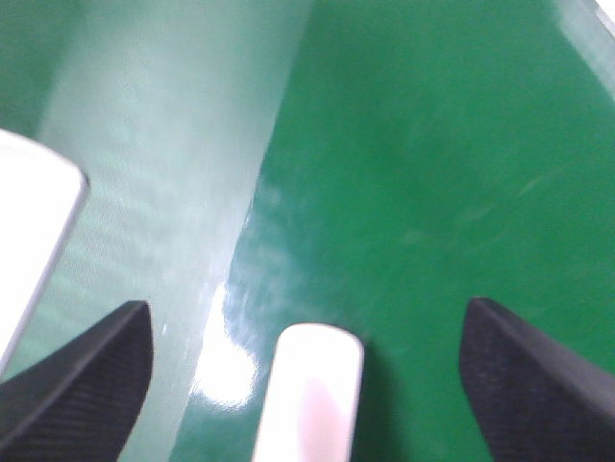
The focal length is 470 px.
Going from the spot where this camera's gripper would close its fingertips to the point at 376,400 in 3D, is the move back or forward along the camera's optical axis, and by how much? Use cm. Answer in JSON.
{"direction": "forward", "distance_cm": 13.4}

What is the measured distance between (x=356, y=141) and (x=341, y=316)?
0.110 metres

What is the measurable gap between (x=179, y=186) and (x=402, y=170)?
0.462 feet

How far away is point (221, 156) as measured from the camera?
1.008ft

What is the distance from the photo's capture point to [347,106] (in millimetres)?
311

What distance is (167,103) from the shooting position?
0.323 metres

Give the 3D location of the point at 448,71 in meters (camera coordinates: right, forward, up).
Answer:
(0.091, 0.312, 0.094)

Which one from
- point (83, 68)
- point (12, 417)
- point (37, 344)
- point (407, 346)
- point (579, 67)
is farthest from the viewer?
point (83, 68)

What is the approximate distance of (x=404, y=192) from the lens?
288mm

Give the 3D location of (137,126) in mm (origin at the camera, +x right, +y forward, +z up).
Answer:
(-114, 320, 60)

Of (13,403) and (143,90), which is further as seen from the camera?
(143,90)

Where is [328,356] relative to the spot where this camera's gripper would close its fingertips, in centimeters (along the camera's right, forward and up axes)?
(0.9, 9.0, -3.2)

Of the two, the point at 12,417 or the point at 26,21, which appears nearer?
the point at 12,417

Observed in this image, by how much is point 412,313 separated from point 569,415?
0.194 m

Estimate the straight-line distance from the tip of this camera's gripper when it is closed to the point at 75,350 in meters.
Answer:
0.054

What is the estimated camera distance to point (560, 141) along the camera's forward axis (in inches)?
11.39

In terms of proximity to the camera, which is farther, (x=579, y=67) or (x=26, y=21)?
(x=26, y=21)

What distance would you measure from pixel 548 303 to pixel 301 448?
0.153 metres

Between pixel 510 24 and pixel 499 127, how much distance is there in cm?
7.8

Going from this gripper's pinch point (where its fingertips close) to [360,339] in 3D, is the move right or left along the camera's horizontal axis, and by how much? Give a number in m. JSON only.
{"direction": "right", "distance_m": 0.029}

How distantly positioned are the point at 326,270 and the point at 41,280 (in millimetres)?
173

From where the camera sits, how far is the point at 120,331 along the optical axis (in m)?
0.095

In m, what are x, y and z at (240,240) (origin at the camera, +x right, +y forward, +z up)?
(-0.041, 0.289, -0.015)

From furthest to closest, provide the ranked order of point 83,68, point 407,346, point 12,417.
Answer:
1. point 83,68
2. point 407,346
3. point 12,417

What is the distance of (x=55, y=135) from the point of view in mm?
324

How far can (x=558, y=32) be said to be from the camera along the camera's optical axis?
12.40 inches

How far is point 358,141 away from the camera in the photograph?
302 millimetres
